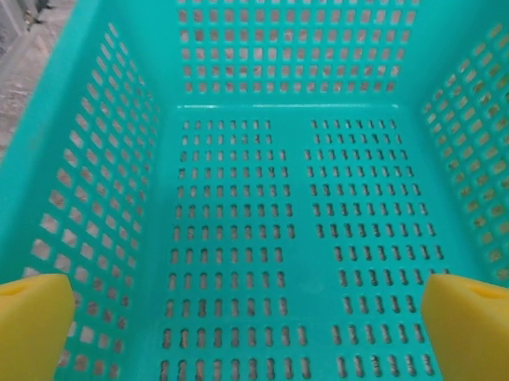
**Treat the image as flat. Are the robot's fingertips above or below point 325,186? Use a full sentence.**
The robot's fingertips appear below point 325,186 in the image.

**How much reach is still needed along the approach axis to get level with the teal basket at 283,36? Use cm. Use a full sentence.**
The approach depth from the fingertips to the teal basket at 283,36 is about 20.1 centimetres.

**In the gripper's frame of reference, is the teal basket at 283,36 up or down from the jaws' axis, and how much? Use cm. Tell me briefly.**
Shift 3.8 centimetres up.

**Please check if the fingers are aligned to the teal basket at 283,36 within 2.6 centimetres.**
no

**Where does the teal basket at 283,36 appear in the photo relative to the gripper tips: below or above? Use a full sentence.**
In the photo, the teal basket at 283,36 is above the gripper tips.

